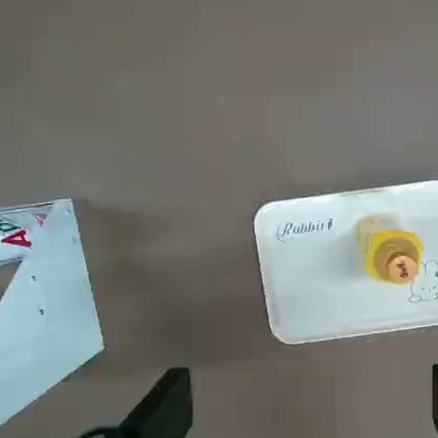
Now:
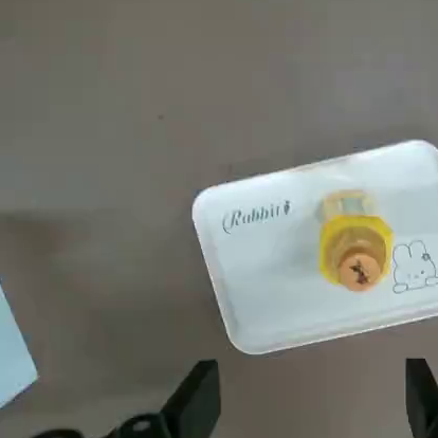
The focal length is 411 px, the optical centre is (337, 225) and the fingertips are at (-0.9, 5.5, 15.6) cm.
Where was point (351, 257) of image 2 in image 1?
[397, 258]
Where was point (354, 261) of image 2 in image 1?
[400, 261]
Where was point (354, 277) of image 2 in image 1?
[399, 273]
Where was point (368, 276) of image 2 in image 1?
[409, 273]
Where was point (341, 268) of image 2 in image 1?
[388, 265]
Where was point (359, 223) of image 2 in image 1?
[400, 235]
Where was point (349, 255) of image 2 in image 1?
[395, 257]
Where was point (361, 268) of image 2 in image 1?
[405, 266]
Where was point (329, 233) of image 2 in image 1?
[377, 241]
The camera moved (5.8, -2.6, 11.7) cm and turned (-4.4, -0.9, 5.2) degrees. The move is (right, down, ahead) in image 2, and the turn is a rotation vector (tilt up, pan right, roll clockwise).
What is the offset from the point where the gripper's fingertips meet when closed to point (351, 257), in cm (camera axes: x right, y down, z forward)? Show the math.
Same point in image 1: (397, 258)
Lens distortion: small
Without the rotation = (397, 258) rotated by (4.4, 0.9, -5.2) degrees = (405, 221)
Disparity in x = 405 - 351 = 54 px
Pixels from centre = 405 - 337 = 68 px
Depth = (focal length * move right - pixels from centre * move ahead) / disparity = (411 * 5.8 - 68 * 11.7) / 54 = (2383.8 - 795.6) / 54 = 1588.2 / 54 = 29.4 cm
Right of the camera = (x - centre x) * depth / focal length = (351 - 337) * 29.4 / 411 = 1.0 cm
Down from the camera = (y - centre y) * depth / focal length = (257 - 225) * 29.4 / 411 = 2.3 cm
Offset = (right, down, depth) - fingertips = (1.0, 2.3, 29.4) - (-0.9, 5.5, 15.6) = (1.9, -3.2, 13.8) cm
Is that point where the fingertips would close? no
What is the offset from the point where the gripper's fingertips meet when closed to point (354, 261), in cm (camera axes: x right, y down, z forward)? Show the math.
Same point in image 1: (400, 261)
Lens distortion: small
Without the rotation = (400, 261) rotated by (4.4, 0.9, -5.2) degrees = (408, 223)
Disparity in x = 408 - 354 = 54 px
Pixels from centre = 408 - 337 = 71 px
Depth = (focal length * move right - pixels from centre * move ahead) / disparity = (411 * 5.8 - 71 * 11.7) / 54 = (2383.8 - 830.7) / 54 = 1553.1 / 54 = 28.8 cm
Right of the camera = (x - centre x) * depth / focal length = (354 - 337) * 28.8 / 411 = 1.2 cm
Down from the camera = (y - centre y) * depth / focal length = (261 - 225) * 28.8 / 411 = 2.5 cm
Offset = (right, down, depth) - fingertips = (1.2, 2.5, 28.8) - (-0.9, 5.5, 15.6) = (2.1, -3.0, 13.2) cm
Is that point where the fingertips would close? no
